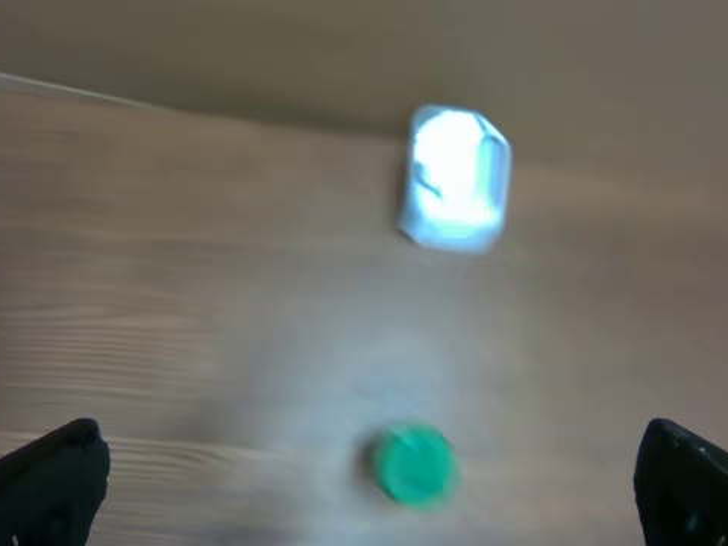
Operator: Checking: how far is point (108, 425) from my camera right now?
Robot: 17.8 in.
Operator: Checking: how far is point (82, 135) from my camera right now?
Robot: 22.0 in.
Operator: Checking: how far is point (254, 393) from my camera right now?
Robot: 19.1 in.
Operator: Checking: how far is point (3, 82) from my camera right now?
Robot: 22.5 in.
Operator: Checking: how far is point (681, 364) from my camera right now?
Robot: 22.7 in.
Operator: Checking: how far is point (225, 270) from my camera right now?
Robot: 20.8 in.
